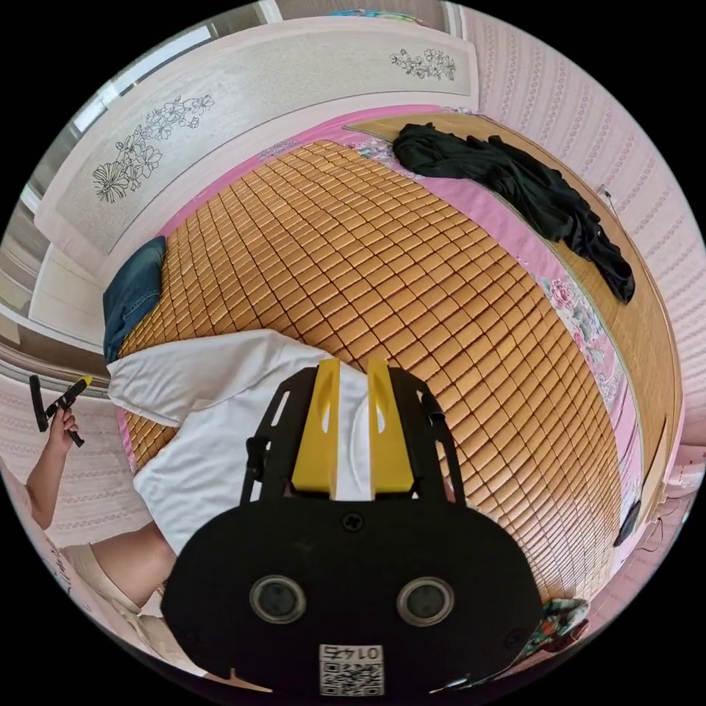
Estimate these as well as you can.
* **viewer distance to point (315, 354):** 278 millimeters
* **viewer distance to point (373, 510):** 46 millimeters
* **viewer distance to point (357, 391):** 267 millimeters
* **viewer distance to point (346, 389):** 268 millimeters
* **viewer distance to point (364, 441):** 256 millimeters
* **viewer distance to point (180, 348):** 305 millimeters
